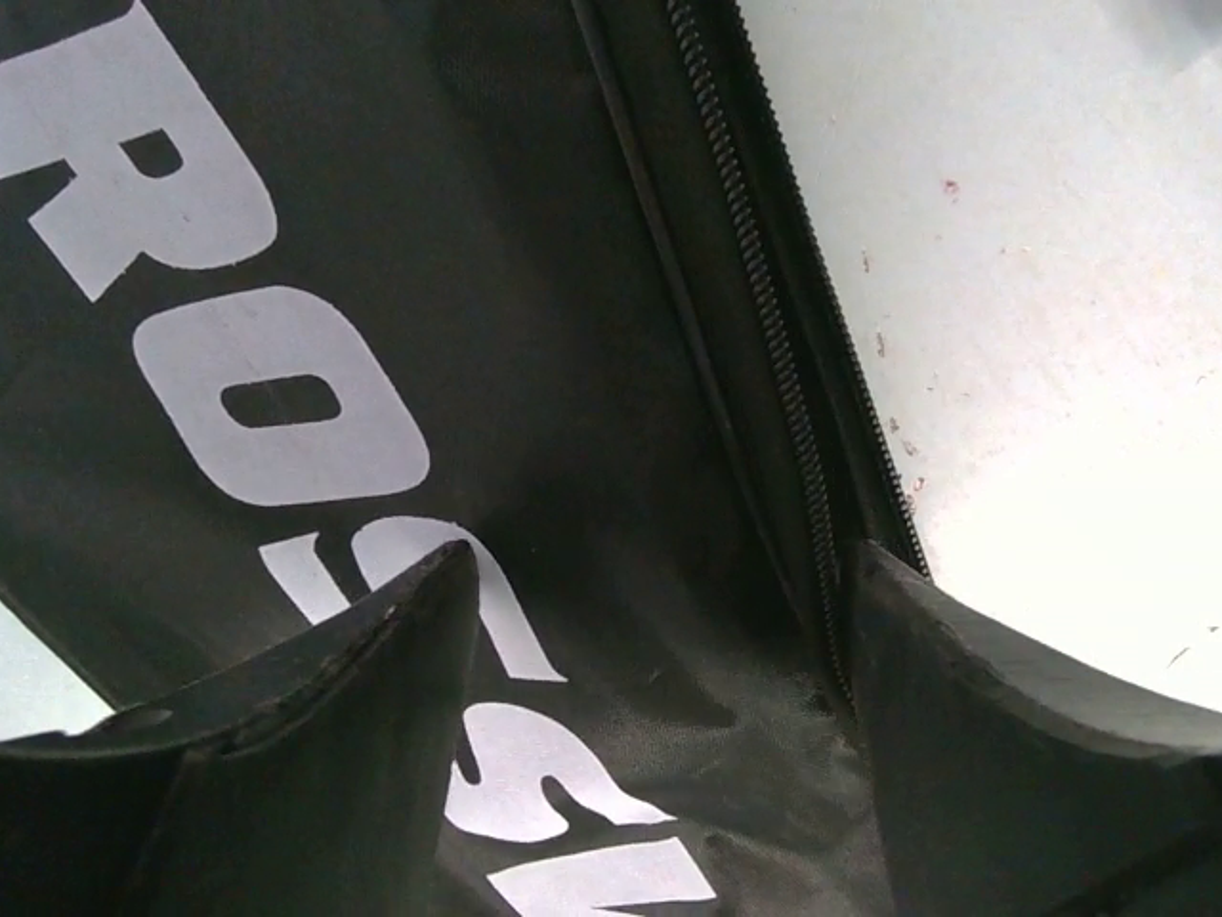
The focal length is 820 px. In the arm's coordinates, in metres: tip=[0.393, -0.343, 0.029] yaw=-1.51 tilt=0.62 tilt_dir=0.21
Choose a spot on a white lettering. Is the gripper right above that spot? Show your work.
White lettering: at (100, 90)
Spot straight below the gripper: (660, 559)
Offset right in the picture ~ -0.093 m
Offset up in the picture ~ 0.082 m
Picture right, in the arm's axes = (cos(yaw), sin(yaw)) = (cos(-1.51), sin(-1.51)) = (0.061, -0.998)
Picture up, in the arm's axes = (-sin(yaw), cos(yaw)) = (0.998, 0.061)
Move = offset right * picture right + offset up * picture up = -0.093 * (0.061, -0.998) + 0.082 * (0.998, 0.061) = (0.076, 0.098) m
New position = tip + move = (0.393, -0.343) + (0.076, 0.098) = (0.469, -0.245) m
Distance to move = sqrt(0.076**2 + 0.098**2) = 0.124 m
Lined up (within 0.02 m)? 0.124 >= 0.02, so no
